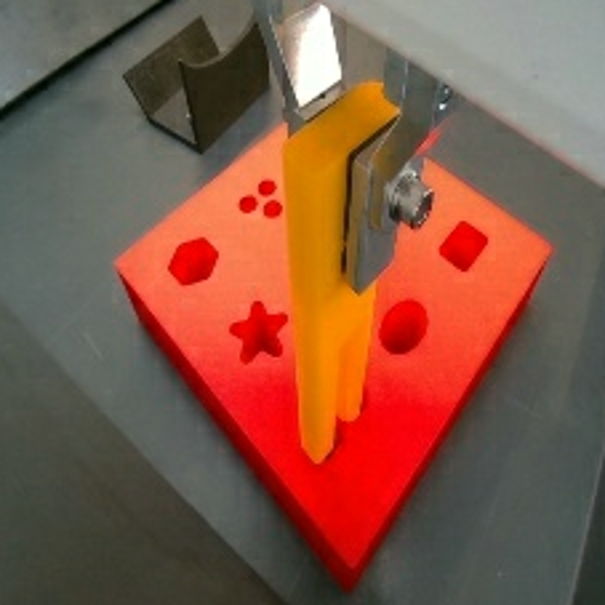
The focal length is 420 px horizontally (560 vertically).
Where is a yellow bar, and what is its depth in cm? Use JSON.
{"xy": [334, 323], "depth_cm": 15.8}
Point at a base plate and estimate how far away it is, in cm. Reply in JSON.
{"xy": [209, 283], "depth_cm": 29.0}
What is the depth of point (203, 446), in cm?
29.0
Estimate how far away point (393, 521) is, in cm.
25.2
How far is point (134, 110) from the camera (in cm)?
47.6
